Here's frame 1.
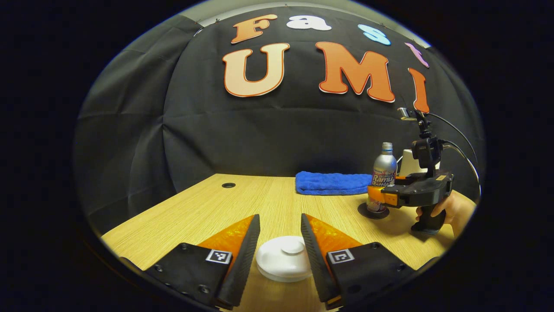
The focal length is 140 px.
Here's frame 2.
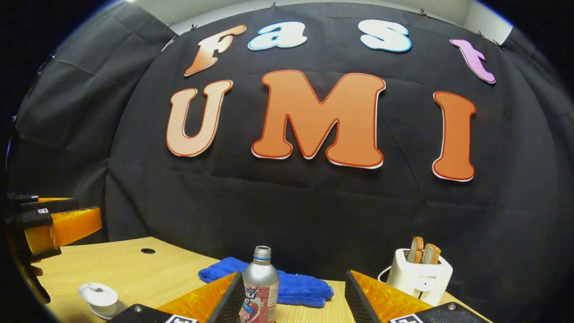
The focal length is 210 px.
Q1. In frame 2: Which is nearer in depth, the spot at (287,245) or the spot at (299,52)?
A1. spot at (287,245)

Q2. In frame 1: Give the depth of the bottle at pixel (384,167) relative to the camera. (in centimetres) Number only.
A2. 24.7

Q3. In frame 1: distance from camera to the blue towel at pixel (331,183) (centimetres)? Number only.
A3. 45.6

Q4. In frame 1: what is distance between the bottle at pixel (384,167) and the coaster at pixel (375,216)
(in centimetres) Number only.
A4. 14.4

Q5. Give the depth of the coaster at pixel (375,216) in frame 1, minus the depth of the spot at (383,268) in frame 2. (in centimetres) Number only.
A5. -18.3

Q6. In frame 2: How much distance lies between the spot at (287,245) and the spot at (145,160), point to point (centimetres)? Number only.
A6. 70.3

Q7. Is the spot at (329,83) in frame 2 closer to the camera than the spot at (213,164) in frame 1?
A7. yes

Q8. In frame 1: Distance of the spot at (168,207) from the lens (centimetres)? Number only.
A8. 27.8

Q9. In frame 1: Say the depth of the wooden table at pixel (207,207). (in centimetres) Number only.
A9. 33.6

